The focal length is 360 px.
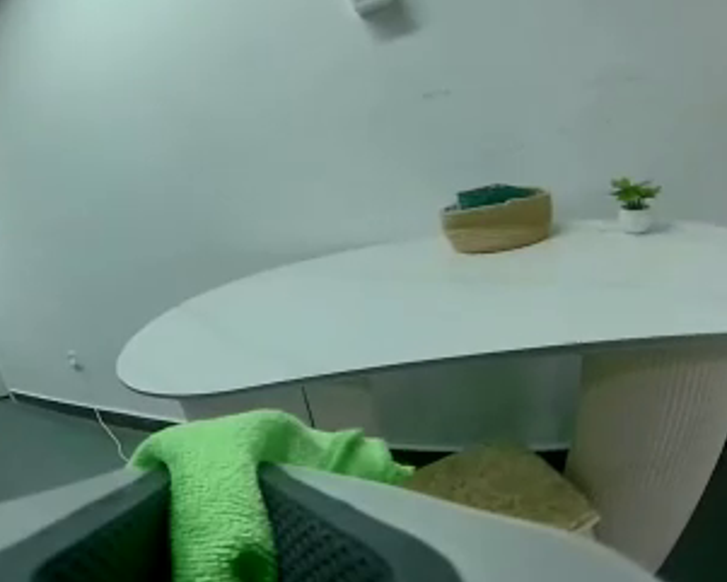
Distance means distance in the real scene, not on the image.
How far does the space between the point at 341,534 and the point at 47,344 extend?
2237 mm

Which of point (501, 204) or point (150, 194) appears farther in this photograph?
point (150, 194)

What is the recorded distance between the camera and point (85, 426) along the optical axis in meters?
1.572

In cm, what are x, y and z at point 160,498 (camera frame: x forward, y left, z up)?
(7.7, 4.9, -5.7)

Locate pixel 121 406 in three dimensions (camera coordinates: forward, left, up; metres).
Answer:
(1.503, 1.173, -0.618)

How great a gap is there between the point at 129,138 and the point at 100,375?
1213mm

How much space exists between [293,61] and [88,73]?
2.501ft

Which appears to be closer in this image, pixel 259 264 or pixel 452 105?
pixel 452 105

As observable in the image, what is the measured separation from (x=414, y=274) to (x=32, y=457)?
213.2 cm

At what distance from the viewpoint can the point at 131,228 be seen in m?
1.085

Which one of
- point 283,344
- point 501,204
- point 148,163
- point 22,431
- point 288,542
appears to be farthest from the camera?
point 22,431

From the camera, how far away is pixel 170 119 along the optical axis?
36.09 inches

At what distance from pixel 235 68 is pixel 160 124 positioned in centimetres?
30.5

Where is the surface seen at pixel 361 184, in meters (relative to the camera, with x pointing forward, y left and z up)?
(0.923, -0.002, 0.265)

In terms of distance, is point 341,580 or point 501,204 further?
point 501,204

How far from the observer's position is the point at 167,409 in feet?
4.642

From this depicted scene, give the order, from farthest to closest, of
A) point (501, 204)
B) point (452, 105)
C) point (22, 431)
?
point (22, 431)
point (452, 105)
point (501, 204)

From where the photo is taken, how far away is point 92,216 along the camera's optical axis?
3.602ft

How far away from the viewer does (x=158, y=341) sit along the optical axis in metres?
0.633

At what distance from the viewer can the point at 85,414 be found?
63.67 inches

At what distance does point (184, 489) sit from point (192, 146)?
1.079 m

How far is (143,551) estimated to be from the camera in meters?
0.068

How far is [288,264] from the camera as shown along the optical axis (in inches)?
40.92
